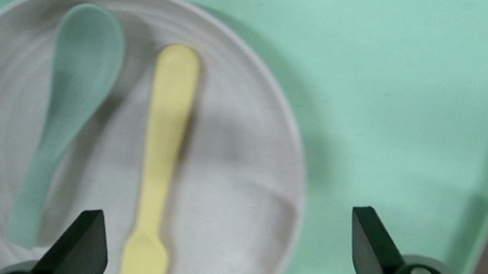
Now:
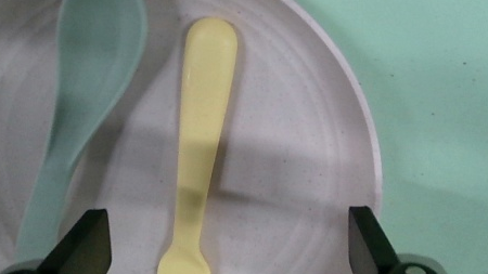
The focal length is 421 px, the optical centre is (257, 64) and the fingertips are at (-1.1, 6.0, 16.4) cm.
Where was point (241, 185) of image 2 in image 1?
[197, 180]
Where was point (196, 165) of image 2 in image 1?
[160, 162]
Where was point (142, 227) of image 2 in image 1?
[113, 214]
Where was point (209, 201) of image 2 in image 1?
[169, 193]
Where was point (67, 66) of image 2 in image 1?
[59, 77]
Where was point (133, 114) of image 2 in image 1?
[111, 118]
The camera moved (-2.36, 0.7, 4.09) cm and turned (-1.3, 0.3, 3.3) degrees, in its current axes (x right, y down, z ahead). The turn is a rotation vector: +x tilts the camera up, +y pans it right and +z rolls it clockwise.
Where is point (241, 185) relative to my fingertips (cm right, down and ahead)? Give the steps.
In image 1: (197, 180)
Lens distortion: small
Corrected for the turn = (197, 180) rotated by (1.3, -0.3, -3.3) degrees = (202, 173)
Shift in x = 202 - 241 = -39 px
Pixels from centre = 202 - 257 = -55 px
Depth = (focal length * move right - pixels from centre * move ahead) / shift = (421 * (-2.36) - (-55) * 4.09) / (-39) = (-993.56 - (-224.95)) / (-39) = -768.61 / (-39) = 19.7 cm
Right of the camera = (x - centre x) * depth / focal length = (241 - 257) * 19.7 / 421 = -0.7 cm
Down from the camera = (y - centre y) * depth / focal length = (185 - 64) * 19.7 / 421 = 5.7 cm
Offset = (right, down, depth) - fingertips = (-0.7, 5.7, 19.7) - (-1.1, 6.0, 16.4) = (0.4, -0.3, 3.3) cm
Between the fingers? no
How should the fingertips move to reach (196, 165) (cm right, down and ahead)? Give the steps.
In image 1: (160, 162)
Lens distortion: small
Corrected for the turn = (160, 162) rotated by (1.3, -0.3, -3.3) degrees = (164, 158)
Shift in x = 164 - 196 = -32 px
Pixels from centre = 164 - 257 = -93 px
Depth = (focal length * move right - pixels from centre * move ahead) / shift = (421 * (-2.36) - (-93) * 4.09) / (-32) = (-993.56 - (-380.37)) / (-32) = -613.19 / (-32) = 19.2 cm
Right of the camera = (x - centre x) * depth / focal length = (196 - 257) * 19.2 / 421 = -2.8 cm
Down from the camera = (y - centre y) * depth / focal length = (165 - 64) * 19.2 / 421 = 4.6 cm
Offset = (right, down, depth) - fingertips = (-2.8, 4.6, 19.2) - (-1.1, 6.0, 16.4) = (-1.7, -1.4, 2.8) cm
Between the fingers? no
